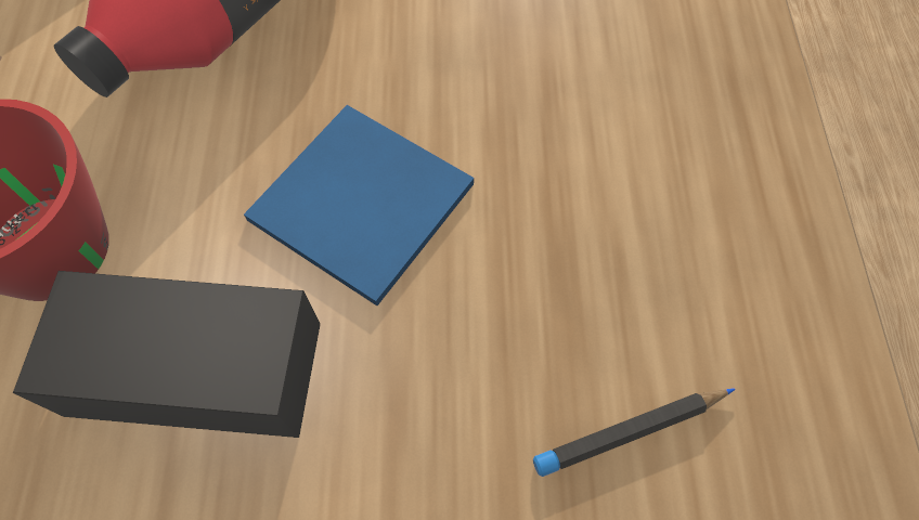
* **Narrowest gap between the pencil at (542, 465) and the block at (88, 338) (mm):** 94
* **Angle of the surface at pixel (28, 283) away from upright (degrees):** 14
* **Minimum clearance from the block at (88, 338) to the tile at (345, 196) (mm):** 20
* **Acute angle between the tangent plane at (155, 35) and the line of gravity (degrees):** 19
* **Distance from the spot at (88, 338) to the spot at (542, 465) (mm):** 178
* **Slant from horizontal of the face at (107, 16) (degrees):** 36
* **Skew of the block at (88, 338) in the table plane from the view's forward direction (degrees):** 85
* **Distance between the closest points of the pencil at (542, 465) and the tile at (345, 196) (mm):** 92
